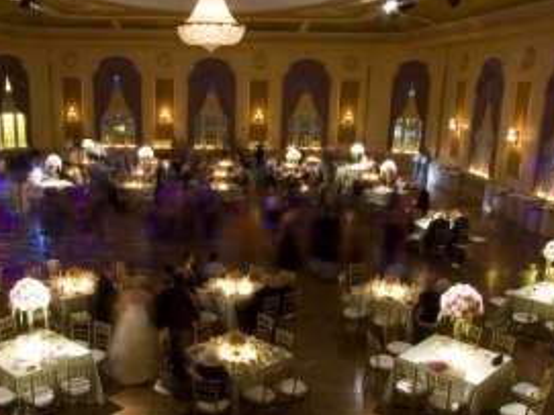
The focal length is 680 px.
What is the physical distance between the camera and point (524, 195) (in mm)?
19297

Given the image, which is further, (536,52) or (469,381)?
(536,52)

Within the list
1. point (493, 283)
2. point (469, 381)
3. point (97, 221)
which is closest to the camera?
point (469, 381)

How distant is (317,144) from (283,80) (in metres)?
3.01

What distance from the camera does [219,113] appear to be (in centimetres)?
2862

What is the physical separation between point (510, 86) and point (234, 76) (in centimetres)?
1167

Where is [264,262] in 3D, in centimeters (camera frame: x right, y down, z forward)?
(-30, 125, 1498)

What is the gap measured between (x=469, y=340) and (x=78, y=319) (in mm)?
5743

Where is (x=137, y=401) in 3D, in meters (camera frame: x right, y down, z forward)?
(-1.84, 2.57, 8.67)

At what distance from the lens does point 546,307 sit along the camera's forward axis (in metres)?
10.6

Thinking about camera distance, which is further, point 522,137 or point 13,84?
point 13,84

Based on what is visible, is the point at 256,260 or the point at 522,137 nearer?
the point at 256,260

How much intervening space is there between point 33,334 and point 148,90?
20.6 metres

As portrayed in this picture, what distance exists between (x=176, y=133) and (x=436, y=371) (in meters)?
22.0

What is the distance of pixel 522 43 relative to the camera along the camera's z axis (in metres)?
20.0

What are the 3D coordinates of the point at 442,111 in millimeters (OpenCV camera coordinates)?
(6163, -3554, 26161)

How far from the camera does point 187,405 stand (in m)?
8.54

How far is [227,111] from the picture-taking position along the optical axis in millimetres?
28629

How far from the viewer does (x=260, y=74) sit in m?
28.3

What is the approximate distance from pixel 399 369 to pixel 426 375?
1.27 ft

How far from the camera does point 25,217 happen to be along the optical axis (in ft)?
61.7

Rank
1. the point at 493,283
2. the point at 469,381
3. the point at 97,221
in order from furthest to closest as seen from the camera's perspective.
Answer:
the point at 97,221
the point at 493,283
the point at 469,381

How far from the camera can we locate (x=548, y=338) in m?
11.0
